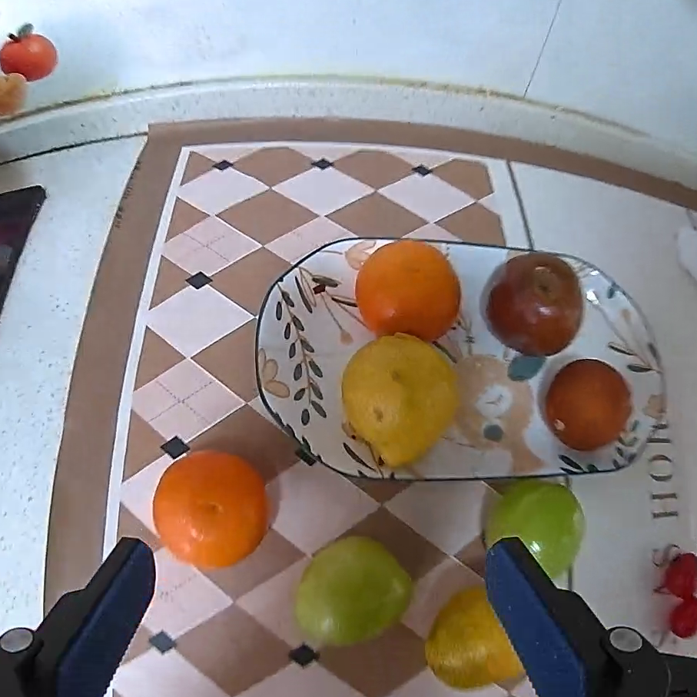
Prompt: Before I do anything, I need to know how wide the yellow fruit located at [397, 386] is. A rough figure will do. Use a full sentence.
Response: In reality, the yellow fruit located at [397, 386] is 60 mm wide.

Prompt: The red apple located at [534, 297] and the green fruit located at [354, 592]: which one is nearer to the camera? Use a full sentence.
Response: Of the red apple located at [534, 297] and the green fruit located at [354, 592], the camera is closer to the green fruit.

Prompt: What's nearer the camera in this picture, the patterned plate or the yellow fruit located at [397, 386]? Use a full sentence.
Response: Between the yellow fruit located at [397, 386] and the patterned plate, the nearer to the camera turns out to be the yellow fruit.

